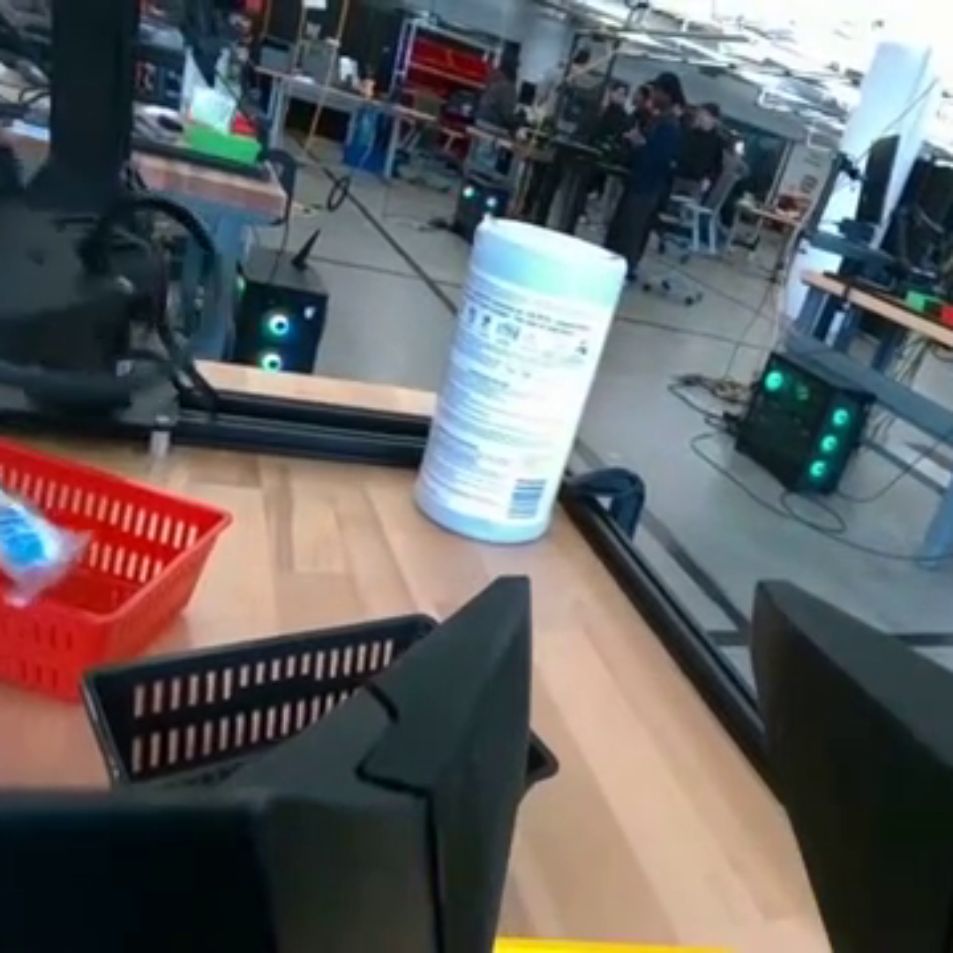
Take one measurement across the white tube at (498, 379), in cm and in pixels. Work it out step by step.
Actual size ≈ 10.0 cm
Edge pixels: (447, 364), (584, 406)
Apparent size = √((584 − 447)² + (406 − 364)²) = 143 px
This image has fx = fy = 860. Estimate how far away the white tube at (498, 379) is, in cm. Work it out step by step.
Distance from the camera = focal length × actual size ÷ apparent size = 860 × 10.0 ÷ 143 = 60.1 cm
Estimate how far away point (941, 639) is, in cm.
266.2
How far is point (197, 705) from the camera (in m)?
0.351
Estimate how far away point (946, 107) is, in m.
4.379
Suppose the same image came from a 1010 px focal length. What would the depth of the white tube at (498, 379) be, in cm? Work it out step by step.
Distance from the camera = focal length × actual size ÷ apparent size = 1010 × 10.0 ÷ 143 = 70.6 cm
